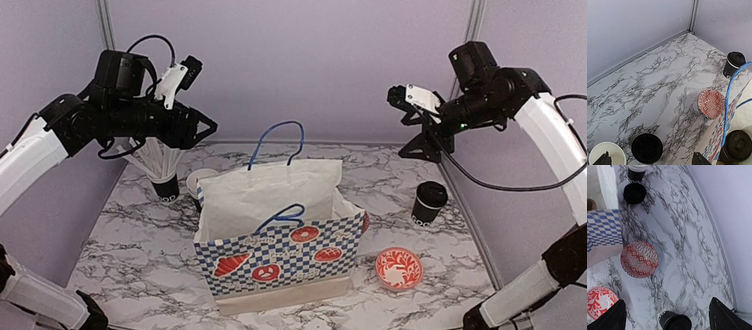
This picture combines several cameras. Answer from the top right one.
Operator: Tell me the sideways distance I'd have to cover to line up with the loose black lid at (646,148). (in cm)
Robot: 1.1 to the left
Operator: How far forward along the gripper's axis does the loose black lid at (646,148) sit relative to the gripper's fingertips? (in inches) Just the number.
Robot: 8.6
